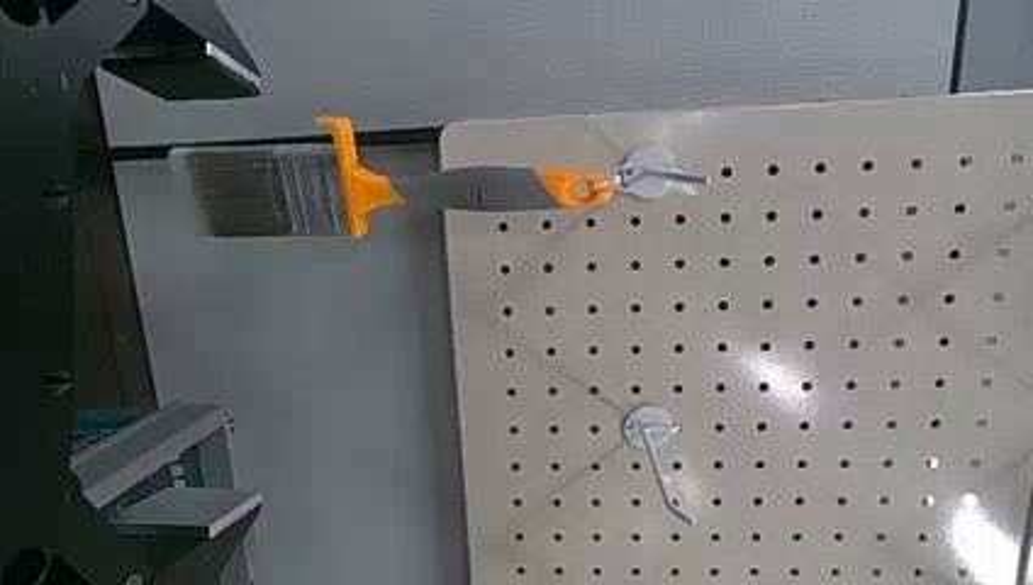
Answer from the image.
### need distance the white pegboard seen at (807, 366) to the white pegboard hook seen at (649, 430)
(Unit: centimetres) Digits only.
11.4

